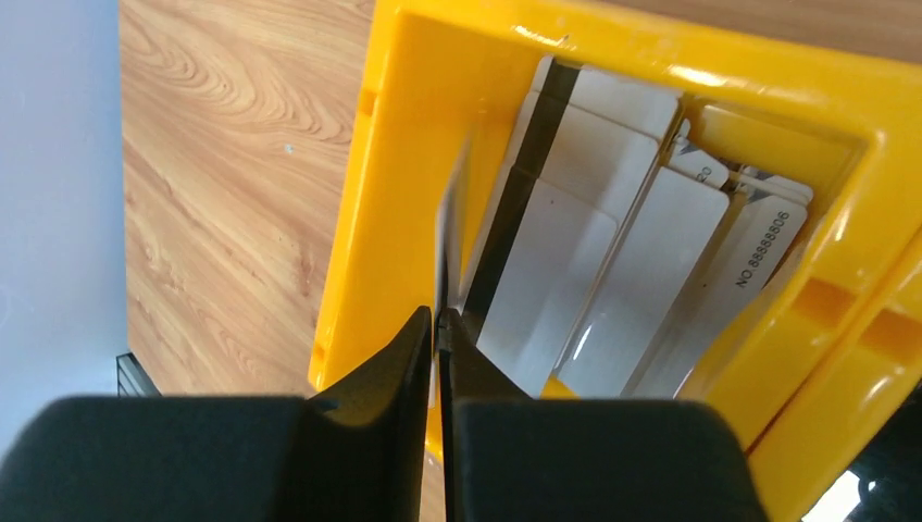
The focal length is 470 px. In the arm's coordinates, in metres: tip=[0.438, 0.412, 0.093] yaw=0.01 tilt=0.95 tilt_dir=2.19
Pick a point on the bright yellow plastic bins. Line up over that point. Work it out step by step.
Bright yellow plastic bins: pixel (360, 218)
Spot straight below the gripper: (509, 297)
Offset right in the picture ≈ -0.015 m
Offset up in the picture ≈ 0.033 m
Picture right, in the arm's axes = (cos(yaw), sin(yaw)) = (cos(0.01), sin(0.01)) = (1.000, 0.010)
Picture up, in the arm's axes = (-sin(yaw), cos(yaw)) = (-0.010, 1.000)
Move = offset right × picture right + offset up × picture up = -0.015 × (1.000, 0.010) + 0.033 × (-0.010, 1.000) = (-0.015, 0.033) m
New position = tip + move = (0.438, 0.412) + (-0.015, 0.033) = (0.423, 0.445) m
Distance to move = √((-0.015)² + 0.033²) = 0.036 m
Lined up to begin with (within 0.02 m)? 0.036 ≥ 0.02, so no
